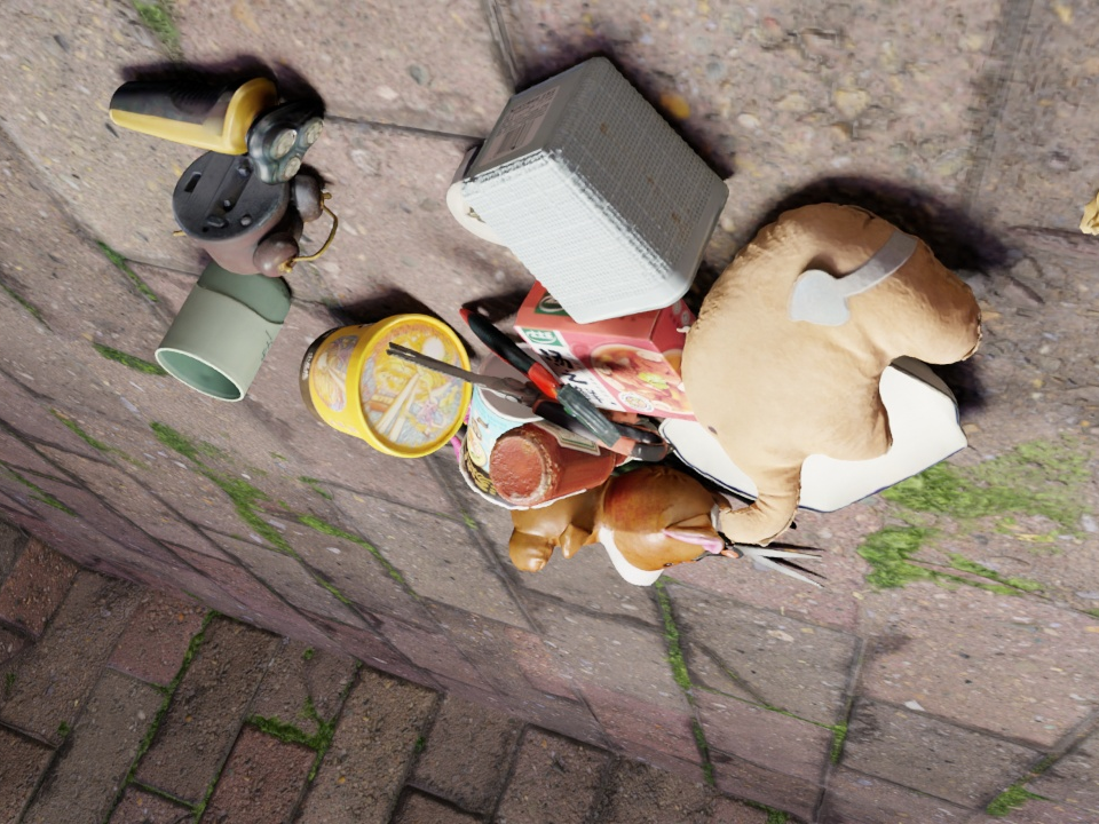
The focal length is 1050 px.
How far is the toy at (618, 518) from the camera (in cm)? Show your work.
Edge pixels: (519, 569), (721, 496)
Actual span across the line of sight ≈ 19.4 cm
Apparent span = √((721 - 519)² + (569 - 496)²) = 215 px
Depth = focal length × actual span / apparent span = 1050 × 19.4 / 215 = 94.7 cm
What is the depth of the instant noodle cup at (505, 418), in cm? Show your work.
Edge pixels: (501, 359), (495, 504)
Actual span across the line of sight ≈ 12.1 cm
Apparent span = √((501 - 495)² + (504 - 359)²) = 145 px
Depth = focal length × actual span / apparent span = 1050 × 12.1 / 145 = 87.6 cm
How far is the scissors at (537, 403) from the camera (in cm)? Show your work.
Edge pixels: (395, 344), (660, 460)
Actual span across the line of sight ≈ 21.3 cm
Apparent span = √((660 - 395)² + (460 - 344)²) = 289 px
Depth = focal length × actual span / apparent span = 1050 × 21.3 / 289 = 77.4 cm
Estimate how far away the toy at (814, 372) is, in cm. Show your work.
Edge pixels: (954, 273), (721, 534)
Actual span across the line of sight ≈ 20.7 cm
Apparent span = √((954 - 721)² + (534 - 273)²) = 350 px
Depth = focal length × actual span / apparent span = 1050 × 20.7 / 350 = 62.1 cm
